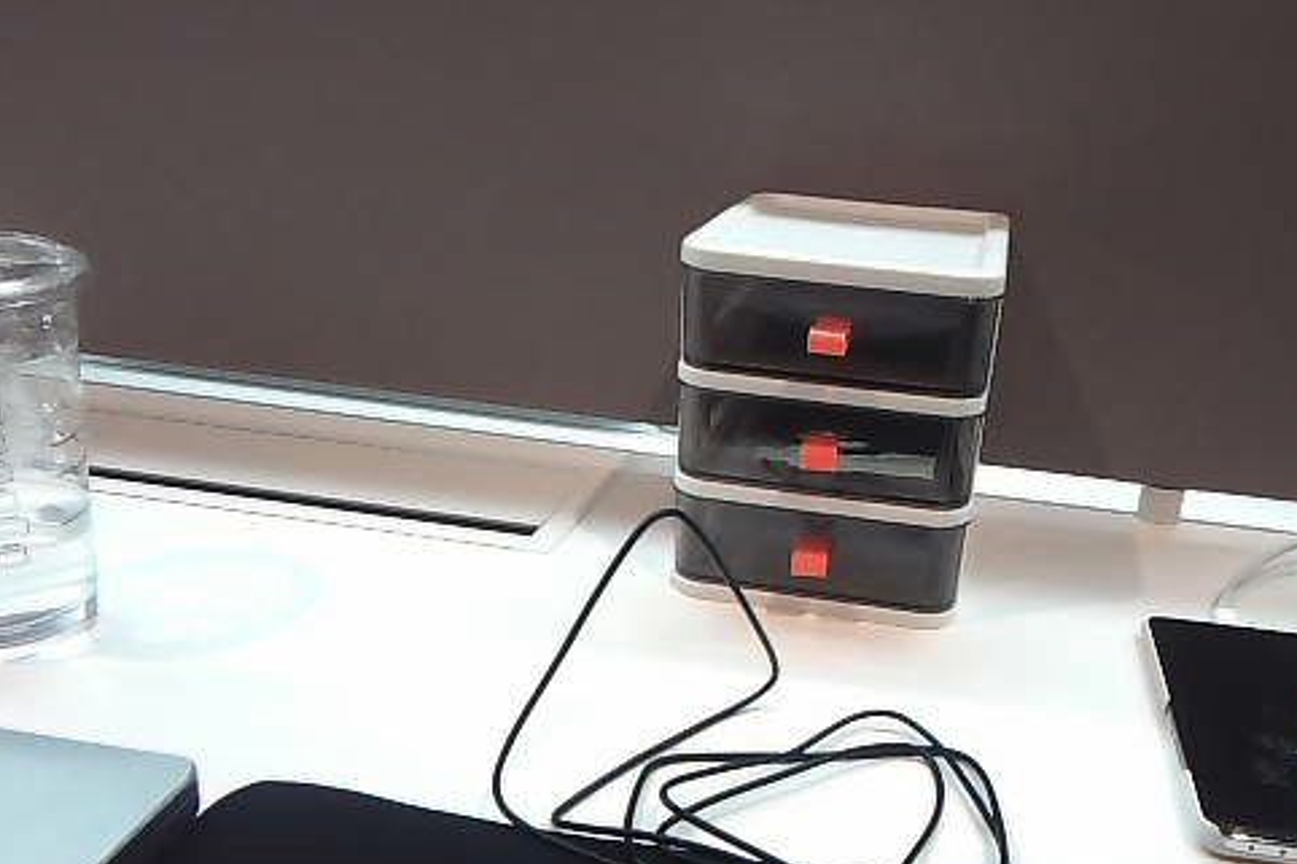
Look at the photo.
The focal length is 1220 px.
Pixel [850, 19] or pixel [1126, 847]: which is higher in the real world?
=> pixel [850, 19]
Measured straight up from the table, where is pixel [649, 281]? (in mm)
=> 102
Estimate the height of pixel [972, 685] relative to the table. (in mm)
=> 0
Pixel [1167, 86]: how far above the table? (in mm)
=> 220
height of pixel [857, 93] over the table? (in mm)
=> 206
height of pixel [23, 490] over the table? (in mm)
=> 68
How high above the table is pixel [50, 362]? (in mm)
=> 112
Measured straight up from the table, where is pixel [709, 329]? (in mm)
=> 121
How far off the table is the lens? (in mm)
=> 248
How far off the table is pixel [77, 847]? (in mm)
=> 21
